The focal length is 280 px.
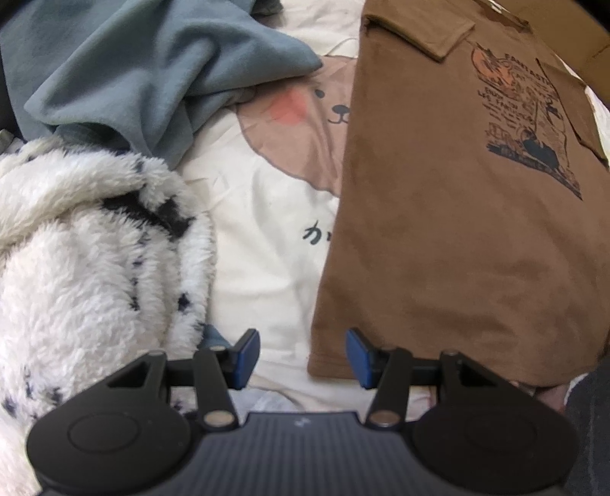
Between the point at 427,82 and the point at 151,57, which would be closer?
the point at 151,57

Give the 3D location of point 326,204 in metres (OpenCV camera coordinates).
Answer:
(0.019, -0.046, 0.212)

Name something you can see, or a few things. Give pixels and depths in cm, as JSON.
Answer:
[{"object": "white fluffy spotted blanket", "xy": [84, 260], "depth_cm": 11.2}, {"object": "cream bedcover", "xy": [263, 275], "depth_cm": 20.2}, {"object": "grey-blue garment", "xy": [145, 73], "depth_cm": 15.8}, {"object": "brown T-shirt", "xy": [450, 237], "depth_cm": 21.2}]

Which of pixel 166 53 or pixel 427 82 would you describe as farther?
pixel 427 82

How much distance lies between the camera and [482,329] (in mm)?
203

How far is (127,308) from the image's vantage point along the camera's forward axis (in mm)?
120

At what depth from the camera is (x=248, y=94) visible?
0.207 metres

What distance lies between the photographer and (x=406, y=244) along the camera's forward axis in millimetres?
209

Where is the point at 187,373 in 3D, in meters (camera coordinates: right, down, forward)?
(-0.037, 0.035, 0.082)

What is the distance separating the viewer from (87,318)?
0.099 m

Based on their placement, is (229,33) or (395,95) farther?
(395,95)

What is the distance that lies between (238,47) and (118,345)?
22.0 cm

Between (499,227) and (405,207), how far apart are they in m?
0.101

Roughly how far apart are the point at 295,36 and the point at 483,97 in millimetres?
219

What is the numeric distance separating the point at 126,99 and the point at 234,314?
172 mm

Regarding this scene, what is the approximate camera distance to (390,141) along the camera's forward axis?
21.7 centimetres

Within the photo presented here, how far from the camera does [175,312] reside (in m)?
0.173

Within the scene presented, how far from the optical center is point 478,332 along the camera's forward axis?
203 mm
